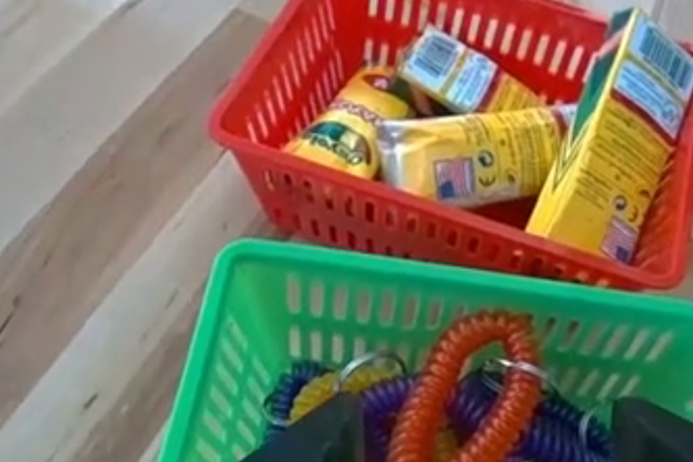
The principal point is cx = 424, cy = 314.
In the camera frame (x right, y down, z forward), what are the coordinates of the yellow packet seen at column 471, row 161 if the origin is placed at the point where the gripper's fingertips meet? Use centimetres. [0.6, -6.9, 11.4]
